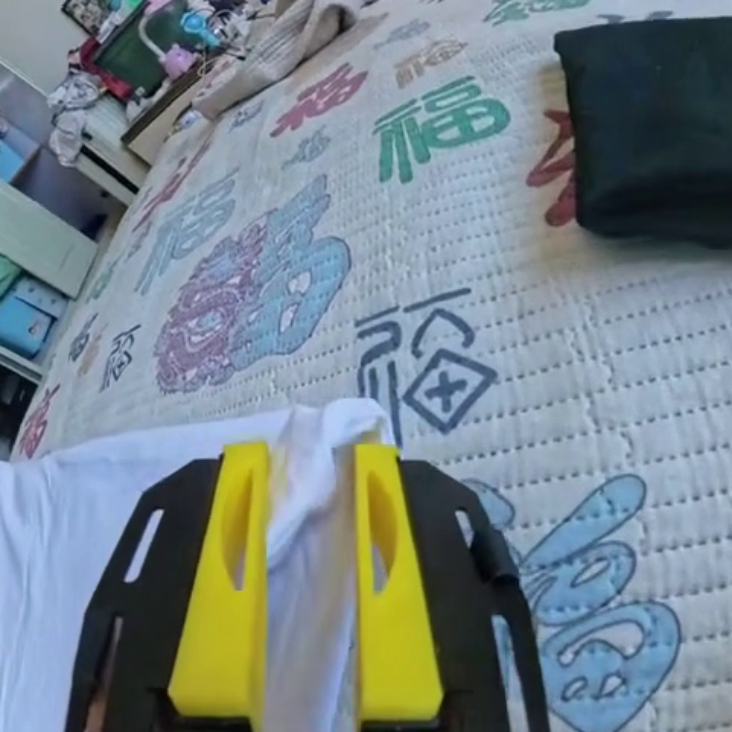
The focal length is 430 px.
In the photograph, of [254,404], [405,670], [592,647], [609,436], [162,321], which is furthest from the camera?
[162,321]

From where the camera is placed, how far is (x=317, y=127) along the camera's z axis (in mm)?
401

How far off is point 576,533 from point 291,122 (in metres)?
0.488

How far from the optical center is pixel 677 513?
0.359ft

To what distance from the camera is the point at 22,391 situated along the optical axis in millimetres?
1670

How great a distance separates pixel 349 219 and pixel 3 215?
245.7 cm

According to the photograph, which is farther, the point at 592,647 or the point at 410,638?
the point at 592,647

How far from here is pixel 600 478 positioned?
0.127 metres

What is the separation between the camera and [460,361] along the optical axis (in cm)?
17.8

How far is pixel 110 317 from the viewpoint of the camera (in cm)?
46.5

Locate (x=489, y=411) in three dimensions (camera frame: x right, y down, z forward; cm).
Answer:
(4.7, 1.6, 16.1)

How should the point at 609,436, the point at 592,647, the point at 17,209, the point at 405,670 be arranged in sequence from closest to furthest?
the point at 405,670
the point at 592,647
the point at 609,436
the point at 17,209

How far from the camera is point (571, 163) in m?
0.210

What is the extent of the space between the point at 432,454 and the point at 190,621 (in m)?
0.120

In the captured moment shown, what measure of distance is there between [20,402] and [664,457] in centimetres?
232.5

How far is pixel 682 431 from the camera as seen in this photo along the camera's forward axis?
12.1 centimetres

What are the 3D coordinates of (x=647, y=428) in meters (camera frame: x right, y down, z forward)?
(0.095, 0.016, 0.127)

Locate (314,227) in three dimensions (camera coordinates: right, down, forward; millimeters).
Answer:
(-34, -97, 295)

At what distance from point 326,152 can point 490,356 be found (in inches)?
10.46

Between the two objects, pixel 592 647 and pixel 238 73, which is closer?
pixel 592 647

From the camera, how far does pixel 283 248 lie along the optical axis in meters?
0.307

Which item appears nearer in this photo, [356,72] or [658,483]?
[658,483]

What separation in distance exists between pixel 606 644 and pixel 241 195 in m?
0.458
